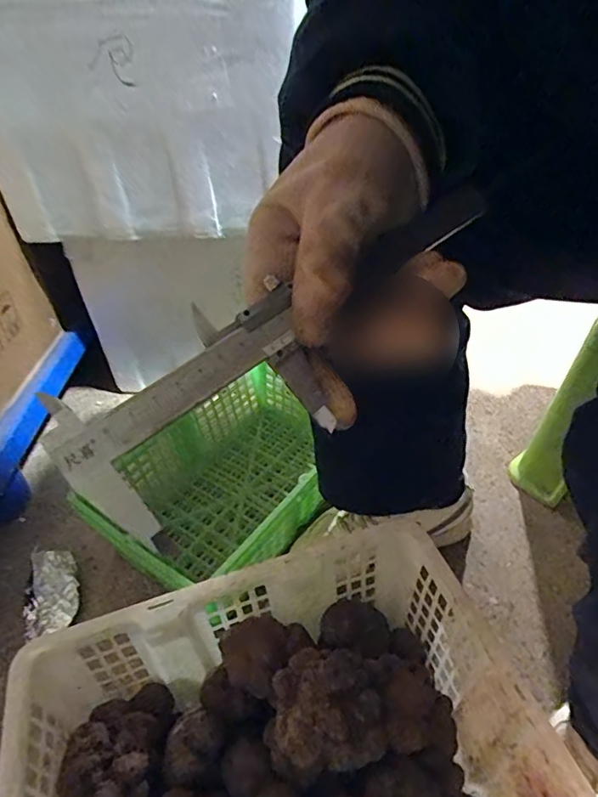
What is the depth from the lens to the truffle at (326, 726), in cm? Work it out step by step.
Edge pixels: (306, 648), (306, 788)
Real size across the view ≈ 11.1 cm
Size in the image = 788 − 648 = 140 px
Focal length ≈ 510 px
Depth = focal length × real size / size in the image = 510 × 11.1 / 140 = 40.4 cm
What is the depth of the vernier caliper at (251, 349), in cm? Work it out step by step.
Edge pixels: (46, 451), (485, 208)
Real size across the view ≈ 21.7 cm
Size in the image = √((485 − 46)² + (451 − 208)²) = 502 px
Depth = focal length × real size / size in the image = 510 × 21.7 / 502 = 22.0 cm
